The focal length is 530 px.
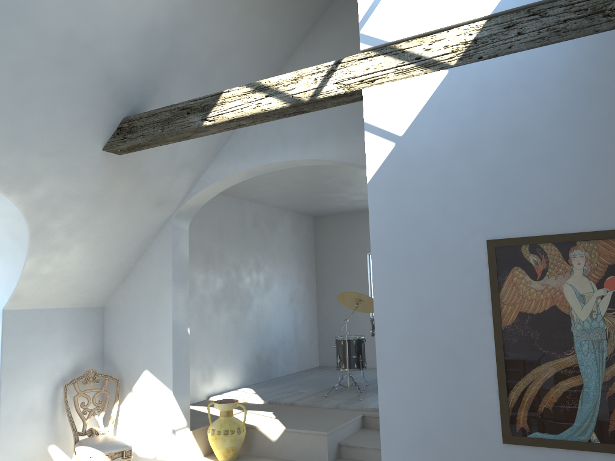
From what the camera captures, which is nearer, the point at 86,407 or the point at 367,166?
the point at 367,166

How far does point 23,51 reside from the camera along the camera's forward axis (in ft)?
11.3

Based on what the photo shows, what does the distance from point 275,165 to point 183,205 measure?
112 centimetres

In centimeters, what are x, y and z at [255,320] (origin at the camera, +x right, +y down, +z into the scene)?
(-84, 146, 862)

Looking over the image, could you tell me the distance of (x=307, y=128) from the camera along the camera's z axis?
4.96 metres

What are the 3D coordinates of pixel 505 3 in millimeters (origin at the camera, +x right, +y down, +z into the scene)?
(1094, -1253, 2935)

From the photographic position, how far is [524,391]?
2.70 m

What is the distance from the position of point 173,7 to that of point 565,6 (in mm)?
2643

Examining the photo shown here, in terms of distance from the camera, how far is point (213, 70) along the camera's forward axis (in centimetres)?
461

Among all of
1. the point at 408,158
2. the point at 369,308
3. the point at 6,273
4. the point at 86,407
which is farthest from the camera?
the point at 369,308

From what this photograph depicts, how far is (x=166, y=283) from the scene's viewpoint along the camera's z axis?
5.61 metres

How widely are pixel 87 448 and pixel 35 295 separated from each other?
1.54 m

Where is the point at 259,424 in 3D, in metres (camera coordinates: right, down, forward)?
(-0.52, 2.11, 5.81)

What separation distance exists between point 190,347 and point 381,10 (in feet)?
17.4

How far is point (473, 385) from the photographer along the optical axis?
283cm

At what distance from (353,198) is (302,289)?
2.18 m

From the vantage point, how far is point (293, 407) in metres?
6.66

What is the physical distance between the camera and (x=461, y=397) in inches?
112

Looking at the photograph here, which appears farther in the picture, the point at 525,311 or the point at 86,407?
the point at 86,407

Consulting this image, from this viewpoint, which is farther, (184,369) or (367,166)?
(184,369)

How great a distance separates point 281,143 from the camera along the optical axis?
5.08m

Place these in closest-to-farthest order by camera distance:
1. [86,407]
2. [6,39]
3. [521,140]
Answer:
[521,140] → [6,39] → [86,407]

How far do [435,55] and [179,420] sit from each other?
4.33 m
